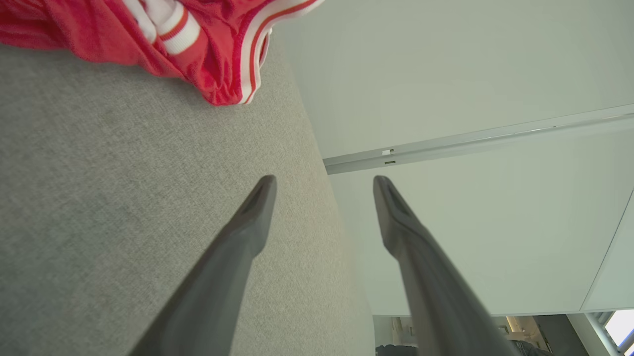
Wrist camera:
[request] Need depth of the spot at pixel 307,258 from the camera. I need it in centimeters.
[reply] Roughly 31.3 cm from the viewpoint.
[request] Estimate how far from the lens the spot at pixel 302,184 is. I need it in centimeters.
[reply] The spot at pixel 302,184 sits about 33.7 cm away.
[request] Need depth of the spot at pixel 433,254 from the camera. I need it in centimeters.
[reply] About 6.7 cm.
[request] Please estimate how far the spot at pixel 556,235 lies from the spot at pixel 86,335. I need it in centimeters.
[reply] My estimate is 115.3 cm.
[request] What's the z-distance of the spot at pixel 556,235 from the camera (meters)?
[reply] 0.783 m.
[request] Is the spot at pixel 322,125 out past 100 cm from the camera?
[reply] no
